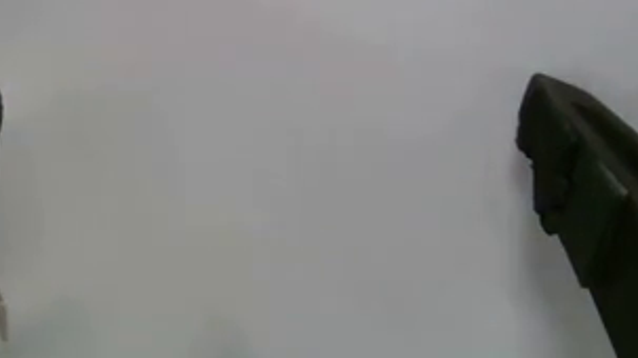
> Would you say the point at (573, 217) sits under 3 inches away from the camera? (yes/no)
no
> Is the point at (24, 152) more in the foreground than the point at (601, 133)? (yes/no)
no
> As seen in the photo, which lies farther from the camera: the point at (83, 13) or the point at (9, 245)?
point at (9, 245)
